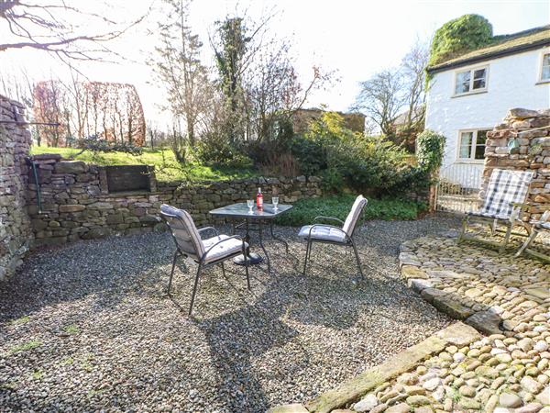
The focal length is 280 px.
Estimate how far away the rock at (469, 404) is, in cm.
162.1
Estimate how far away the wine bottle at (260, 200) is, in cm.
395.7
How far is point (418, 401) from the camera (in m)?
1.643
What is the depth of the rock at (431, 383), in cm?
177.4
